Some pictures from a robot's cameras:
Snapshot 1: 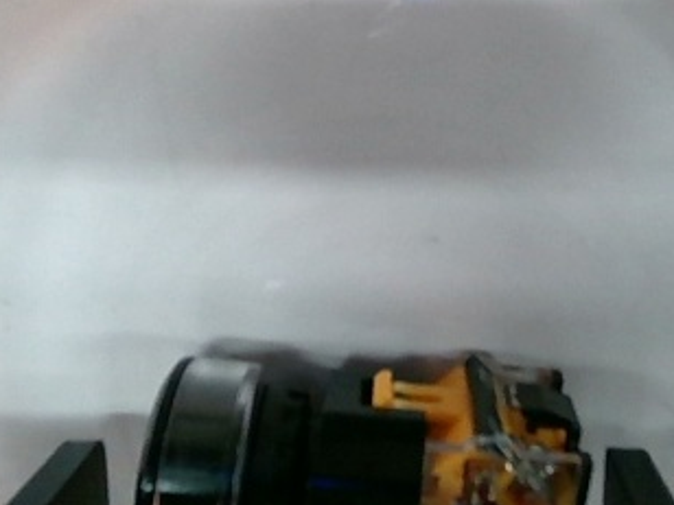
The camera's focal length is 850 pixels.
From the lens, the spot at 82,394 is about 161 millimetres away.
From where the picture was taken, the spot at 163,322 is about 154 millimetres away.
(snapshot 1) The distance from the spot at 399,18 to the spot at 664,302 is 66 millimetres.
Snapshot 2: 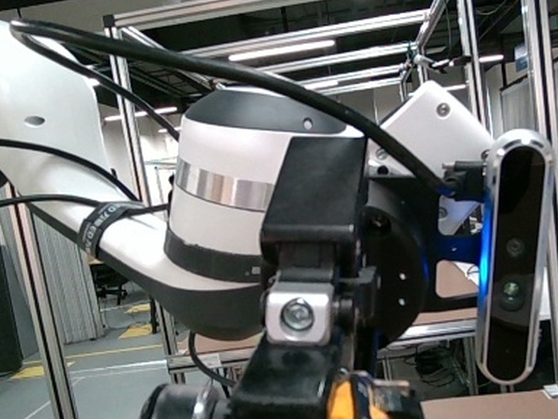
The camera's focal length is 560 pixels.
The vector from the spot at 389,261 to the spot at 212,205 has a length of 90 millimetres.
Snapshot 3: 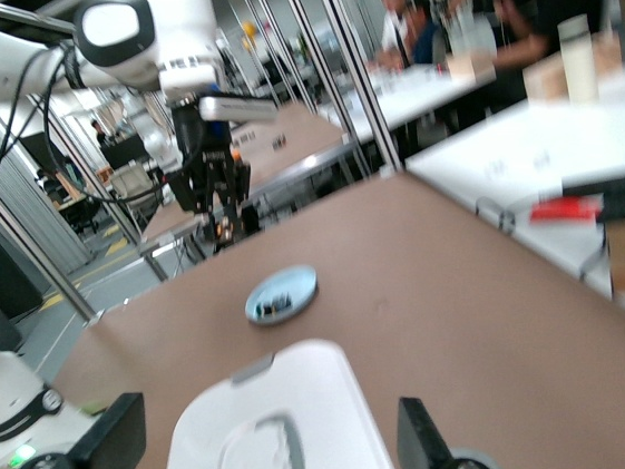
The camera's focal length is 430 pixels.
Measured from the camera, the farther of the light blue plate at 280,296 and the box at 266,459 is the light blue plate.
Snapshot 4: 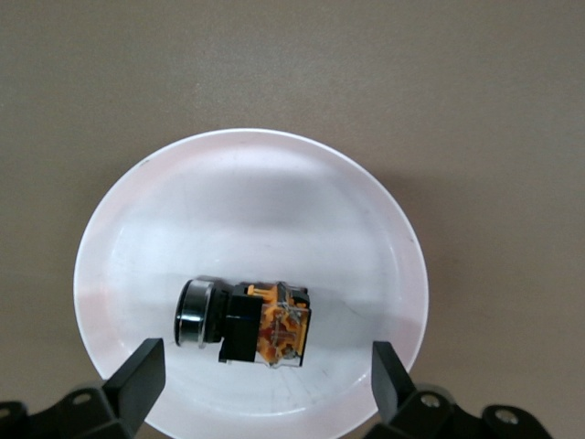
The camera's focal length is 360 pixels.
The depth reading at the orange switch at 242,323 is 174 millimetres.
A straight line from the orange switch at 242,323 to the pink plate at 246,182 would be 71 millimetres long.
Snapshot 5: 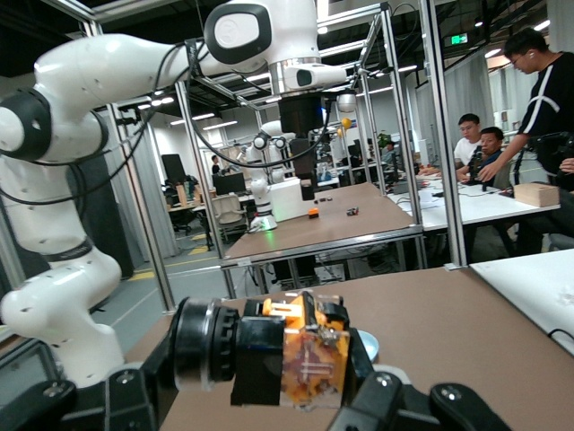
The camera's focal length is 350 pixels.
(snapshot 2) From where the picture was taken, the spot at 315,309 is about 140 millimetres away.
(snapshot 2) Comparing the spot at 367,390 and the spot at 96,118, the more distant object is the spot at 96,118.
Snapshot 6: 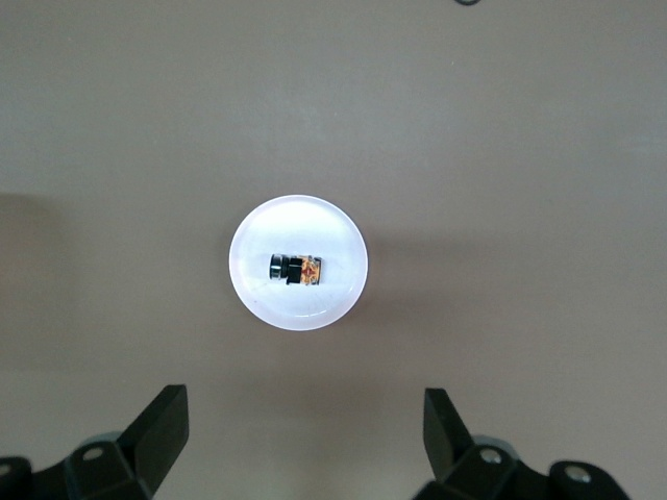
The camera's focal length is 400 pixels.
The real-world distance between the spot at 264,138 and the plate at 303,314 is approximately 244 millimetres.
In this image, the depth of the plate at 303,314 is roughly 565 millimetres.
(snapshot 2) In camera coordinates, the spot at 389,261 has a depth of 240 millimetres.
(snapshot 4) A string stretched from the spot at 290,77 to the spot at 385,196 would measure 77 millimetres.
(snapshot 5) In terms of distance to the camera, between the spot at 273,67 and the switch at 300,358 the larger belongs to the spot at 273,67.
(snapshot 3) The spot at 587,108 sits 1199 millimetres from the camera.
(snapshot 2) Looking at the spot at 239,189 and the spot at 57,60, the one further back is the spot at 57,60.
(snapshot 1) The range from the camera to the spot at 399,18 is 130 millimetres.
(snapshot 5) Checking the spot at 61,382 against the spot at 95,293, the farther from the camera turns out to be the spot at 95,293.
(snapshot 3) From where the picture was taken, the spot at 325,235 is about 1220 millimetres away.
